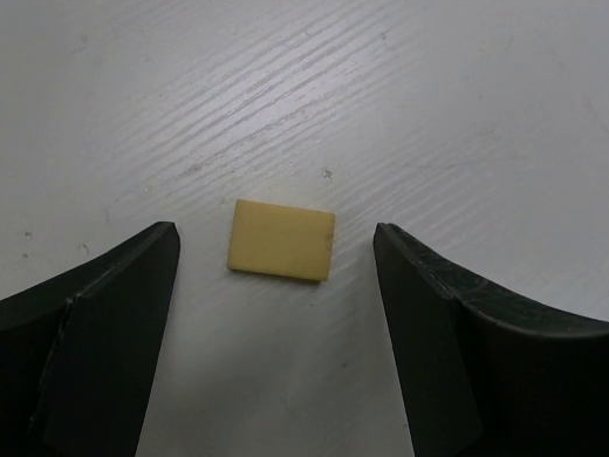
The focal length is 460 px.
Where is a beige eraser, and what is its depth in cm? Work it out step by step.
Position in the image: (278, 240)
Opposite edges: (232, 234), (332, 247)
Size in pixels = √((332 − 232)² + (247 − 234)²) = 101 px
Physical size ≈ 3.1 cm
Distance from the camera = focal length × physical size / size in pixels = 460 × 3.1 / 101 = 14.1 cm
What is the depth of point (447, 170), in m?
0.16
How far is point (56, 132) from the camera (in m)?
0.15
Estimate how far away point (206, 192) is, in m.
0.15
